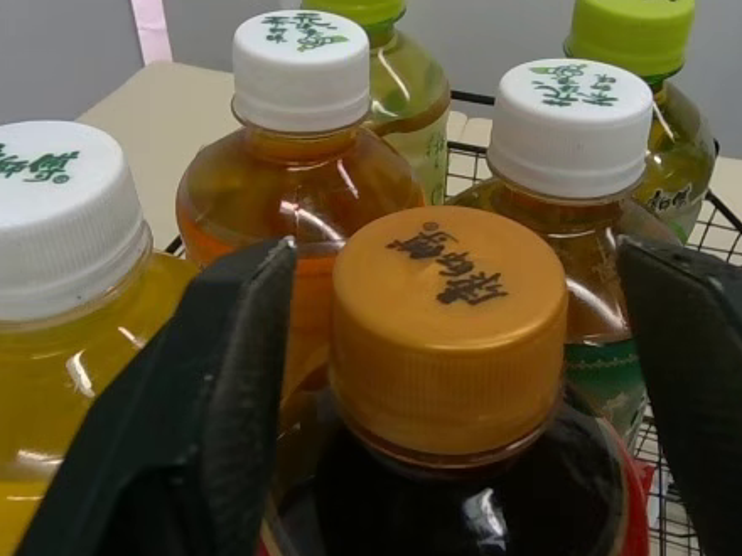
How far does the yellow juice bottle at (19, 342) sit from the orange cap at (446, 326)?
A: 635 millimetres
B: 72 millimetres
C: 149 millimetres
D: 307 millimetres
B
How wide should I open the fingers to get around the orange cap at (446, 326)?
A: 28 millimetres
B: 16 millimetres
A
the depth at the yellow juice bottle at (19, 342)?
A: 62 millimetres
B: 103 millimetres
B
